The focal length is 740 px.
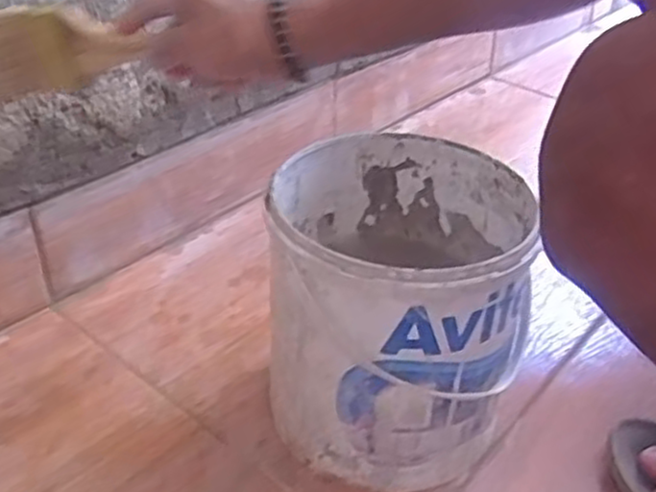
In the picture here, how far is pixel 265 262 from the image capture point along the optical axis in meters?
0.722

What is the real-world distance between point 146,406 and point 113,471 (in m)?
0.061

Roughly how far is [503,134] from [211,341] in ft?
1.743

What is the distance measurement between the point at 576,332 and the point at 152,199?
0.411 metres

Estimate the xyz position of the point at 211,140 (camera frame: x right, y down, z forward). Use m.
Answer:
(-0.116, -0.105, 0.736)

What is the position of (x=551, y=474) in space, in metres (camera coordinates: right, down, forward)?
(0.160, 0.163, 0.533)

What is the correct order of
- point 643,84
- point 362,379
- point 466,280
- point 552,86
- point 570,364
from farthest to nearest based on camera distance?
point 552,86 → point 570,364 → point 362,379 → point 466,280 → point 643,84

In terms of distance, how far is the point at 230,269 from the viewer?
0.715 m

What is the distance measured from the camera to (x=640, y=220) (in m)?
0.273

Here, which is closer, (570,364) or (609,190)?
(609,190)

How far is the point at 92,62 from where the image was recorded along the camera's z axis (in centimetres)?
52.2

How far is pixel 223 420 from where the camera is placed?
56.5 centimetres

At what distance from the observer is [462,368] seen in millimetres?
464

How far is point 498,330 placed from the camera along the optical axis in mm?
468

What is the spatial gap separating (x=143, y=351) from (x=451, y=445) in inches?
10.53

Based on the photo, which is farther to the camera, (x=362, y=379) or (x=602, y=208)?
(x=362, y=379)

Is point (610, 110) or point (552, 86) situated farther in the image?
point (552, 86)

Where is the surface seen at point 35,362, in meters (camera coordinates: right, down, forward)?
(-0.235, 0.093, 0.598)

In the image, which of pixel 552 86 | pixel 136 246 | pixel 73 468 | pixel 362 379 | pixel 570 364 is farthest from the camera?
pixel 552 86

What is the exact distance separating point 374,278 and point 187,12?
8.33 inches

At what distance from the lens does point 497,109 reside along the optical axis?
104.1cm

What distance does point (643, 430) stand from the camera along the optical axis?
0.542 meters

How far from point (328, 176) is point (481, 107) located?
0.564m
